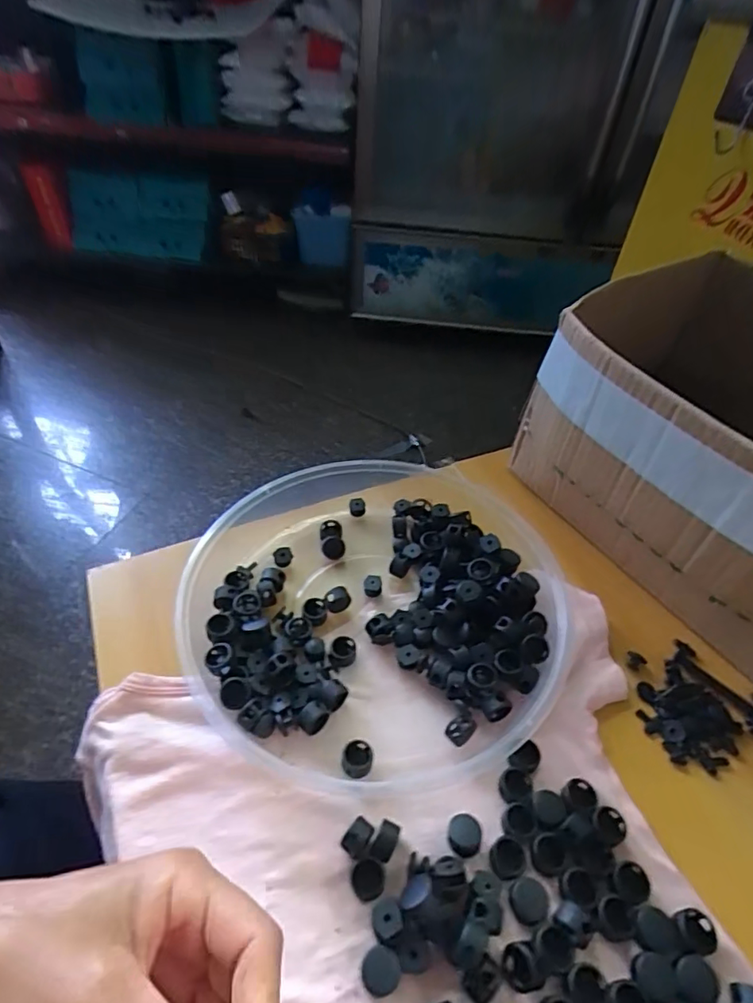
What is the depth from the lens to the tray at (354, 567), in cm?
35.4
